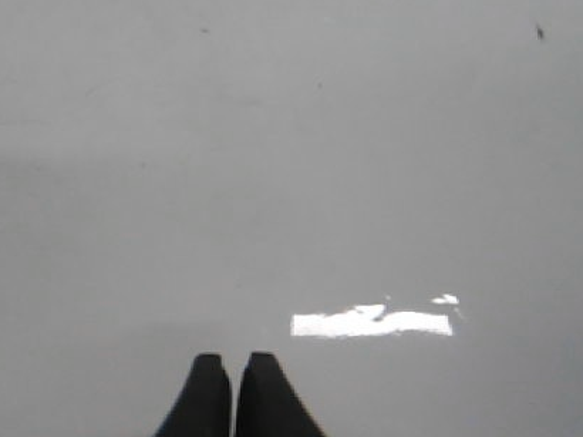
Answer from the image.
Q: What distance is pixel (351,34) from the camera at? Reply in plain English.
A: I'd say 17.8 centimeters.
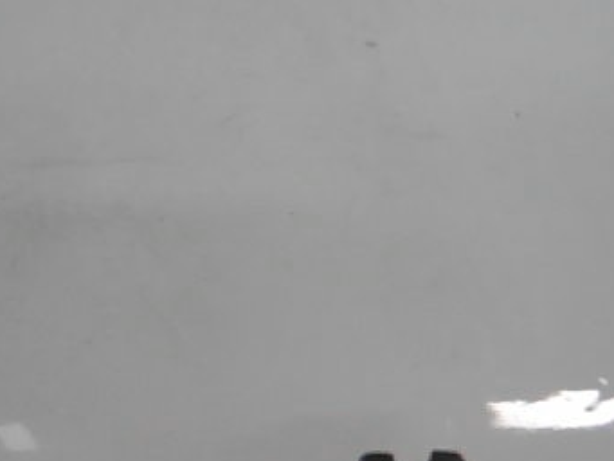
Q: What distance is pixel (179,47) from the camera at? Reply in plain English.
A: I'd say 18.4 centimeters.
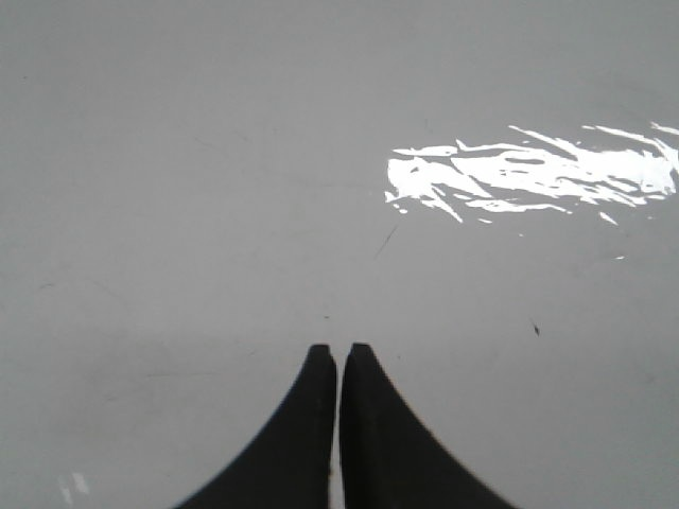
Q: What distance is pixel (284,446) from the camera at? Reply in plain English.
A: I'd say 7.4 centimeters.
